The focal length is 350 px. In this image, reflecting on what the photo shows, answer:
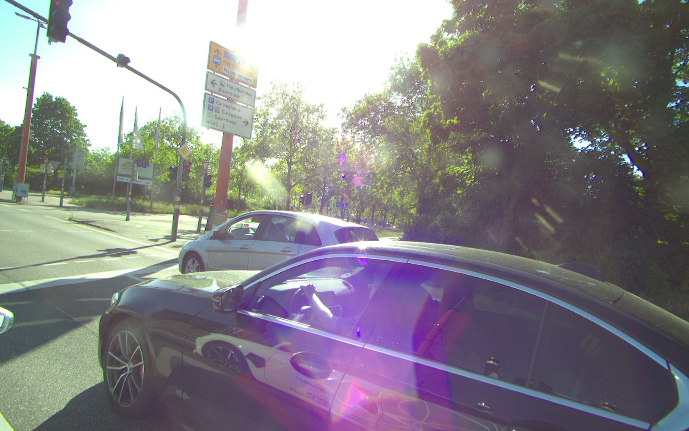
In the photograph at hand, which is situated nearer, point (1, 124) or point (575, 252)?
point (575, 252)

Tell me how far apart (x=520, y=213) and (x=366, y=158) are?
15993mm

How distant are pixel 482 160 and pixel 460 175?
115 inches

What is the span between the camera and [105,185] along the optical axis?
61.0m

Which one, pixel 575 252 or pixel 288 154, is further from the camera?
pixel 288 154

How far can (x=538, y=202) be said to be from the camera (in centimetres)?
1622

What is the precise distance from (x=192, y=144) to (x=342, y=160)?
1785 cm

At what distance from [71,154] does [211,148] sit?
2720 centimetres

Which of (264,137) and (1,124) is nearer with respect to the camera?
(264,137)

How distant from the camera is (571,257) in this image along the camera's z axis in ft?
39.9

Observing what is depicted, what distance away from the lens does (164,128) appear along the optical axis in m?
39.5

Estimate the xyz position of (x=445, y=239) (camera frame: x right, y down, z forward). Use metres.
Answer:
(4.32, 0.60, 15.42)

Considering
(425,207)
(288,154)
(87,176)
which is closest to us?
(425,207)

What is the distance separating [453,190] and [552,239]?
4265 millimetres

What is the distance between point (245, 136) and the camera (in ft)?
44.6

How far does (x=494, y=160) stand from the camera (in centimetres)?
1180

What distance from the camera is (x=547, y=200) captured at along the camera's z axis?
15583 mm

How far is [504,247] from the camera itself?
13.8 meters

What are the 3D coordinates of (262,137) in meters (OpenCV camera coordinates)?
(-8.25, -8.34, 34.97)

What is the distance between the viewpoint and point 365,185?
3096 cm

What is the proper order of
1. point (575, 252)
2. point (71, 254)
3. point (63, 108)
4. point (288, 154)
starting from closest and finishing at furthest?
point (71, 254) → point (575, 252) → point (288, 154) → point (63, 108)

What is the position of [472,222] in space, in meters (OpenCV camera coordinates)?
(5.75, -0.10, 16.18)

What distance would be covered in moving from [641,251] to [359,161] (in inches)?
830
